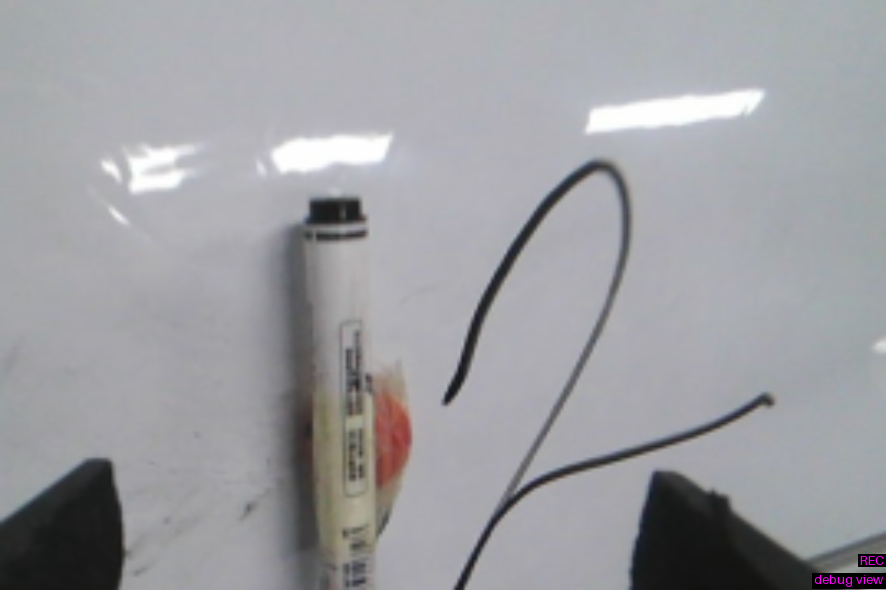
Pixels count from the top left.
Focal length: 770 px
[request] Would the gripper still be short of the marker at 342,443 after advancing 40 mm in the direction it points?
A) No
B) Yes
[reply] B
